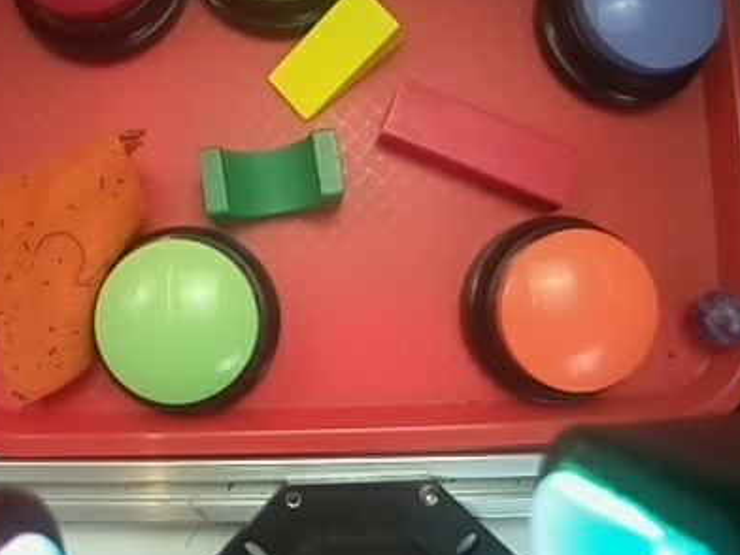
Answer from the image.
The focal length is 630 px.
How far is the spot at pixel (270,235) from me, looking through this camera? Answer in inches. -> 11.7 inches.
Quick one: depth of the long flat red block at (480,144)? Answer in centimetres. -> 29.3 centimetres.
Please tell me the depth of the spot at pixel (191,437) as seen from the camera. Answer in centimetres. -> 27.8 centimetres.
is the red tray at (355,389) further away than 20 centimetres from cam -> Yes.
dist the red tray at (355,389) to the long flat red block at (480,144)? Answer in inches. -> 5.0 inches.
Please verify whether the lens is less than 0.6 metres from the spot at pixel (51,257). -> Yes.
